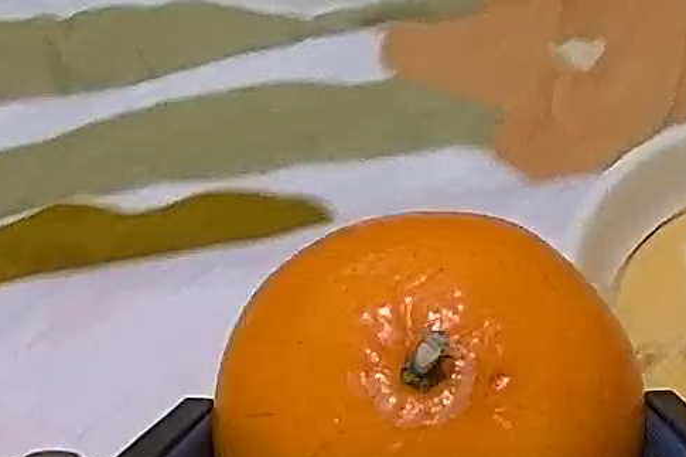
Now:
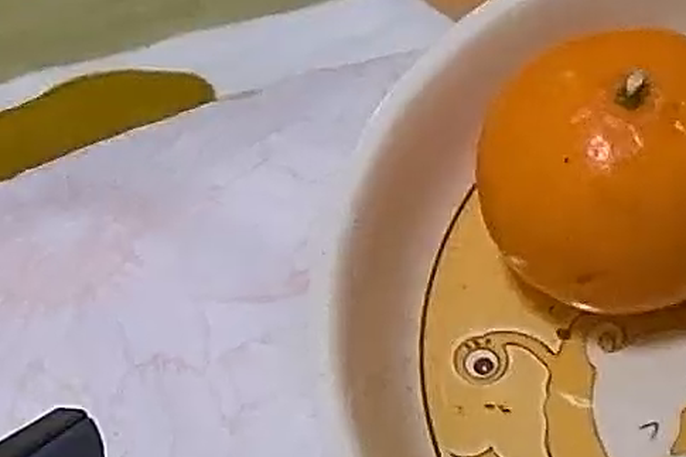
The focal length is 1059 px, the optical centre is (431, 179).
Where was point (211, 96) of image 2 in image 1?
[332, 218]
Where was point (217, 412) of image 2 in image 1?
hidden
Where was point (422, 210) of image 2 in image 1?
[603, 271]
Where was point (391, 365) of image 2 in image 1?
hidden
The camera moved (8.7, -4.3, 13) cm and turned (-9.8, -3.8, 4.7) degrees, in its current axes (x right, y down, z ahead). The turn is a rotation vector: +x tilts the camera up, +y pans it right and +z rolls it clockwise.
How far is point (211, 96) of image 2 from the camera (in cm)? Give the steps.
In image 1: (332, 218)
Lens distortion: small
With the camera's turn undone = (332, 218) rotated by (9.8, 3.8, -4.7) degrees = (398, 41)
Disparity in x = 398 - 211 = 187 px
Pixels from centre = 398 - 431 = -33 px
Depth = (focal length × move right - pixels from centre × move ahead) / disparity = (1059 × 8.7 - (-33) × 13) / 187 = (9213.3 - (-429)) / 187 = 9642.3 / 187 = 51.6 cm
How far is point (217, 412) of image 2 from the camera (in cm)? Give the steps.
In image 1: hidden, so can't triangulate
Estimated depth ≈ 23.0 cm
